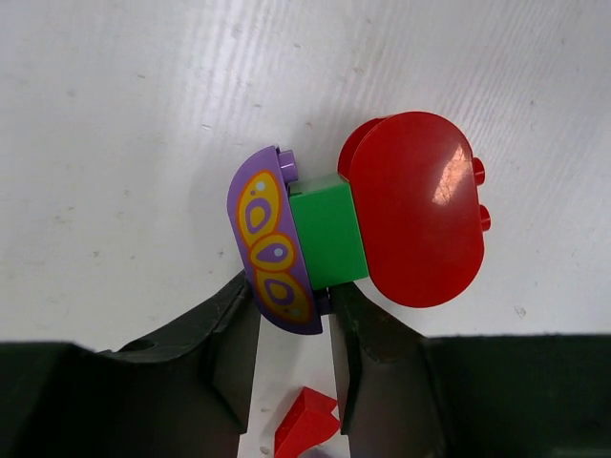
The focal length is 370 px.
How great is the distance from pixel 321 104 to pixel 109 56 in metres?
0.081

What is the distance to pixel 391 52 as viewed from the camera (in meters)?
0.141

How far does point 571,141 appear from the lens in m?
0.154

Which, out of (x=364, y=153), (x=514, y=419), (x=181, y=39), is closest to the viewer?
(x=514, y=419)

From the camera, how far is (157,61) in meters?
0.138

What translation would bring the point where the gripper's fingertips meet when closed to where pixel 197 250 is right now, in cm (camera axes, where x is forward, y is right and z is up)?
(0.9, -4.1, 0.9)

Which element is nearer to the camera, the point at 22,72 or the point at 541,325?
the point at 22,72

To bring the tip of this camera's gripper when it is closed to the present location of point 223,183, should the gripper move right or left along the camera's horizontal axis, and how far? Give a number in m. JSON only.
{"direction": "left", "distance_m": 0.028}

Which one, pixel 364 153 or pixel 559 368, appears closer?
pixel 559 368

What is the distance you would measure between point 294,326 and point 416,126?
0.234 ft

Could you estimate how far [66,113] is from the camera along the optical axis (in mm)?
141

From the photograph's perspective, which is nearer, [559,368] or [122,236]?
[559,368]

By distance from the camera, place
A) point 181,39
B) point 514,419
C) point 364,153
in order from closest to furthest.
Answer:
point 514,419 < point 364,153 < point 181,39

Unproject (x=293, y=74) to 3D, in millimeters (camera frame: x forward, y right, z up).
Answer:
(142, -6, 61)

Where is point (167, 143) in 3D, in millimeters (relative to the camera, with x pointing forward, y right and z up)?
(146, -55, 36)

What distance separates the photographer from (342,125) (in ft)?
0.484

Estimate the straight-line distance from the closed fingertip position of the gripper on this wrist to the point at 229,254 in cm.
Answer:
3.0

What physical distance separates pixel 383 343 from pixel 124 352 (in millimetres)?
49

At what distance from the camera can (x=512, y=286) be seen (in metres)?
0.170

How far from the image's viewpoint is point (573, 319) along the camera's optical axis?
176 mm

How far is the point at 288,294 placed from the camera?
0.117 metres

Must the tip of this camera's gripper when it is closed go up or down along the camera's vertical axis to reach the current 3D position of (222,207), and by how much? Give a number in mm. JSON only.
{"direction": "up", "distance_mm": 27}

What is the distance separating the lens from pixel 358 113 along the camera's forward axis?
14.7 cm

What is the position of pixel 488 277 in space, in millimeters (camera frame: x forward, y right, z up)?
(168, 81, -19)

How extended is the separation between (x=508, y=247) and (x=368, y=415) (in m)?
0.126

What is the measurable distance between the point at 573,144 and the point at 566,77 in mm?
27

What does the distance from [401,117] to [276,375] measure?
129mm
